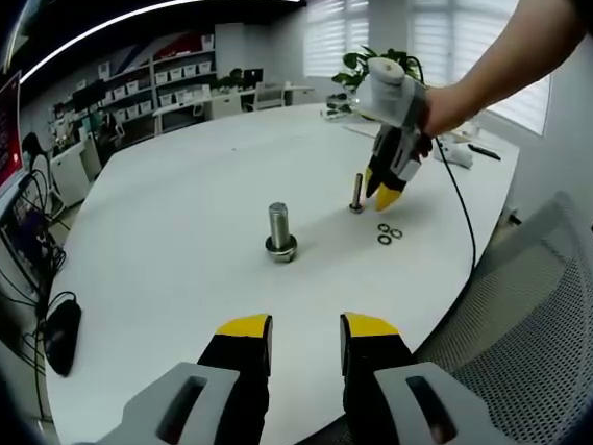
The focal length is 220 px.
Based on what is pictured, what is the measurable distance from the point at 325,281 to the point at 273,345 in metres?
0.089

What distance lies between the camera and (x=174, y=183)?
431mm

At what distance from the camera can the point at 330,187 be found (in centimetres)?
39.1

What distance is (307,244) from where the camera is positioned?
28.0cm

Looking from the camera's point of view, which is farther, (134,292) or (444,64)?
(444,64)

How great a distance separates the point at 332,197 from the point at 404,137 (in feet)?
0.528

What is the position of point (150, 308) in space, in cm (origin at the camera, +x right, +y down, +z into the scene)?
(-16.8, 10.0, 19.8)

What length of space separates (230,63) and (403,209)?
204.59 inches

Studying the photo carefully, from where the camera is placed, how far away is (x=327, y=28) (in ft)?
8.747

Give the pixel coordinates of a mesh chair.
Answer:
(540, 319)

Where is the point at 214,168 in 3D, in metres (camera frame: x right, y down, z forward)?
(-0.194, -0.126, 0.482)

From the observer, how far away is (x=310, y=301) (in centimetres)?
21.3

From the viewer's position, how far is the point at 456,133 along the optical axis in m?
0.831

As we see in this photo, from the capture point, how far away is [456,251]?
0.250 metres

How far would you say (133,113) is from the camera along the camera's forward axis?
3405 mm

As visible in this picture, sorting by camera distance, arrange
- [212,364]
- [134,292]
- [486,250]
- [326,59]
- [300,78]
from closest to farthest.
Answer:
1. [212,364]
2. [134,292]
3. [486,250]
4. [326,59]
5. [300,78]

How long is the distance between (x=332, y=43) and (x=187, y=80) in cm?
317.4

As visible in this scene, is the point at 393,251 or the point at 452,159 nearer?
the point at 393,251
